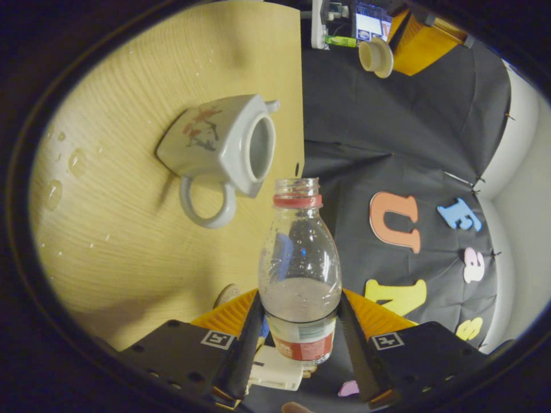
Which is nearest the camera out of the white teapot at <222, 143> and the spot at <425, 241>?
white teapot at <222, 143>

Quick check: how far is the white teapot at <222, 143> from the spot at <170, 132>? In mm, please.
62

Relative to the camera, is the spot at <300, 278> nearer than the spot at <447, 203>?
yep

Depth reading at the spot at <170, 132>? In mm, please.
114

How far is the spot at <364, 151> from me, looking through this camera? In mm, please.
993

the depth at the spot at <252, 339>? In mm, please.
79

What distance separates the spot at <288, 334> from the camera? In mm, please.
101

